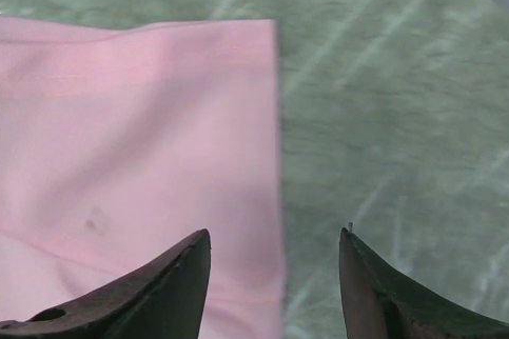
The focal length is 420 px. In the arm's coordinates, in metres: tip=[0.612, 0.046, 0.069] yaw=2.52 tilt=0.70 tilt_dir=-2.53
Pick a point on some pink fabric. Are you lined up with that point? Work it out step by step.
Pink fabric: at (97, 144)
Going straight down, the gripper lands at: (249, 206)
Gap right in the picture ≈ -0.064 m
Gap up in the picture ≈ 0.032 m
Picture right, in the arm's axes = (cos(yaw), sin(yaw)) = (cos(2.52), sin(2.52)) = (-0.813, 0.582)
Picture up, in the arm's axes = (-sin(yaw), cos(yaw)) = (-0.582, -0.813)
Move = gap right × picture right + gap up × picture up = -0.064 × (-0.813, 0.582) + 0.032 × (-0.582, -0.813) = (0.033, -0.063) m
New position = tip + move = (0.612, 0.046) + (0.033, -0.063) = (0.645, -0.017) m
Distance to move = √(0.033² + (-0.063)²) = 0.071 m
Lined up (within 0.02 m)? 0.071 ≥ 0.02, so no
